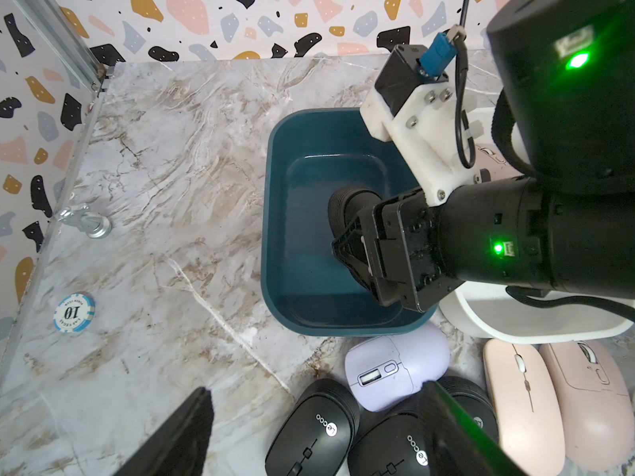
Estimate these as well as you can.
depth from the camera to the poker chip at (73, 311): 11.3 inches
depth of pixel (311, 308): 11.4 inches
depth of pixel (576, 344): 10.3 inches
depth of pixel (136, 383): 10.4 inches
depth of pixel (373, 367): 9.6 inches
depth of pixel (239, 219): 13.3 inches
